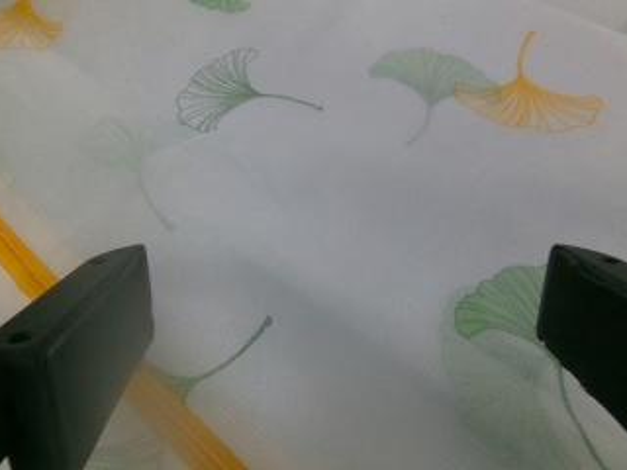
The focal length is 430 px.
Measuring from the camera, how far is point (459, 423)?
0.12 meters

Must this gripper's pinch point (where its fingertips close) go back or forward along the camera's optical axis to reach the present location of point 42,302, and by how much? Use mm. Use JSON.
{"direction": "back", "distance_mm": 44}

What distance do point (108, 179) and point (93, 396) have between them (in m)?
0.12

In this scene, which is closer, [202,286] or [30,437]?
[30,437]

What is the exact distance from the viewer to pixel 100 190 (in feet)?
0.53

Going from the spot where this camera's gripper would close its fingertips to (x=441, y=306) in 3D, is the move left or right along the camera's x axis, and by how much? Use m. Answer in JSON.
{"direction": "right", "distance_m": 0.034}

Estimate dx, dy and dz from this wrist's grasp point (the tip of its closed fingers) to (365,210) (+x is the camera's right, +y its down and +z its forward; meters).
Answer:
(0.012, -0.015, 0.040)

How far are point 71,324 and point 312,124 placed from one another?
129 millimetres

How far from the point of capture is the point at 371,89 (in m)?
0.18

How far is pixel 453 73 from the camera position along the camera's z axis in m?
0.18

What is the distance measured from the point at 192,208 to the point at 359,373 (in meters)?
0.08

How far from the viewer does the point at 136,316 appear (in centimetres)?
8.8

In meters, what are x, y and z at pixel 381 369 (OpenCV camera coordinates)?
(0.020, 0.040, 0.127)

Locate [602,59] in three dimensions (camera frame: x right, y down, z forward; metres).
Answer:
(0.122, -0.074, 0.181)

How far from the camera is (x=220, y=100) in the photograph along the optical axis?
0.598 ft

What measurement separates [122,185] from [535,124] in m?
0.16

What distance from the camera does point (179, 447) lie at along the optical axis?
12.0cm

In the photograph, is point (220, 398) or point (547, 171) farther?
point (547, 171)

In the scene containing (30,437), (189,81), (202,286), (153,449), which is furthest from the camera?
(189,81)

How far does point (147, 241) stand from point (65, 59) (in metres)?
0.12

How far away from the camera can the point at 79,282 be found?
0.08 meters

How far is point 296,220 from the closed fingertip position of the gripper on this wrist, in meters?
0.04

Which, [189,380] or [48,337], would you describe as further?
[189,380]

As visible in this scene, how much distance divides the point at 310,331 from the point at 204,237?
51mm

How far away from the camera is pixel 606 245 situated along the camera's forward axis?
14.3 centimetres

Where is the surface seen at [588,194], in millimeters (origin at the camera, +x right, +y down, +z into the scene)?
(97, -14, 152)

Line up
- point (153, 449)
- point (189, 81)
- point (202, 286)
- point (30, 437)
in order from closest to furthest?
point (30, 437) < point (153, 449) < point (202, 286) < point (189, 81)
